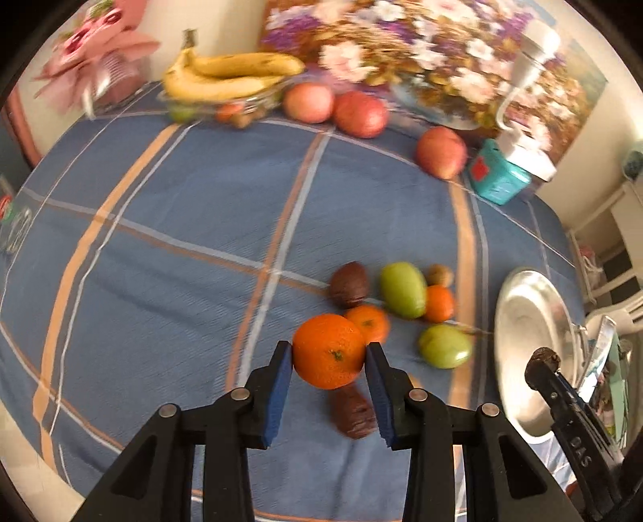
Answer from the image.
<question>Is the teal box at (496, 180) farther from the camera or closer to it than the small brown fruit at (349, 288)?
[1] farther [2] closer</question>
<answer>1</answer>
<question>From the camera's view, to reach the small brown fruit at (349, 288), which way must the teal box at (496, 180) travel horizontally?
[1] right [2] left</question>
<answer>2</answer>
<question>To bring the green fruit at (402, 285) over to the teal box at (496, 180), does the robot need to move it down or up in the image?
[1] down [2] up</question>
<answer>2</answer>
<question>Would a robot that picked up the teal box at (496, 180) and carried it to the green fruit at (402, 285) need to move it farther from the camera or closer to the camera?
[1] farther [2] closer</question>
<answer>2</answer>
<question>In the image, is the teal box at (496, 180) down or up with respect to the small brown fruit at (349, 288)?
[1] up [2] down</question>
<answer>1</answer>
